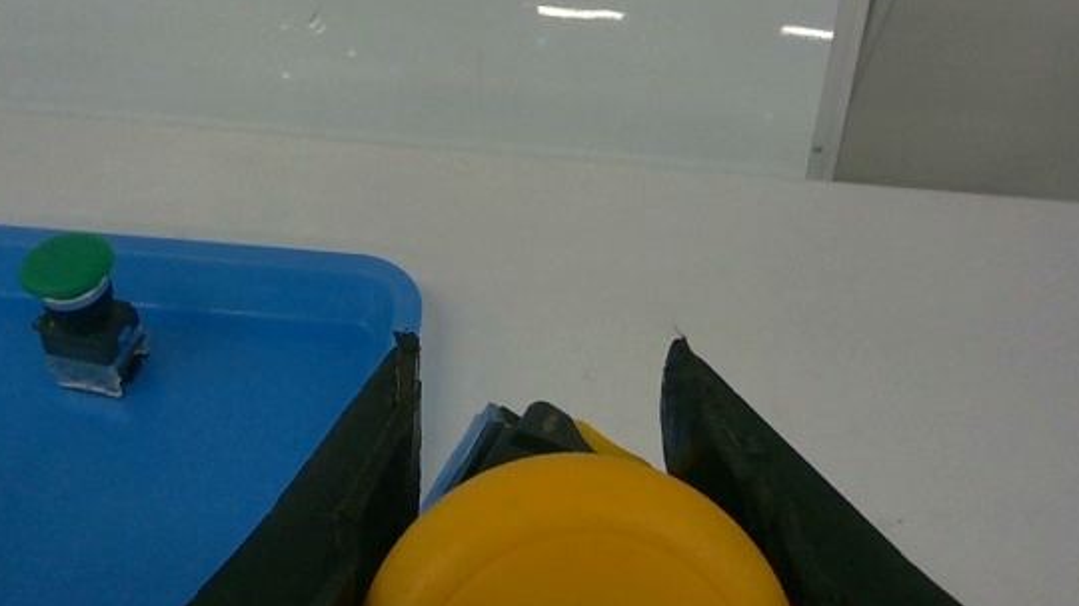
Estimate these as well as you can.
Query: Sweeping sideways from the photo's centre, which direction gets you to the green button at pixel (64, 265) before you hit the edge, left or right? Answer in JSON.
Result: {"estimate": "left"}
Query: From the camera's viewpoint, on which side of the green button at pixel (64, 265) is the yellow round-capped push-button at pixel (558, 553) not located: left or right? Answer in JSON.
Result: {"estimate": "left"}
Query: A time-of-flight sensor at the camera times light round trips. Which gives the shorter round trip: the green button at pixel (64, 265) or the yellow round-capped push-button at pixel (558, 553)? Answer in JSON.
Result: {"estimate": "the yellow round-capped push-button"}
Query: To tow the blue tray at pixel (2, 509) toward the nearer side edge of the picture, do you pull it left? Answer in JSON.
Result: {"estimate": "yes"}
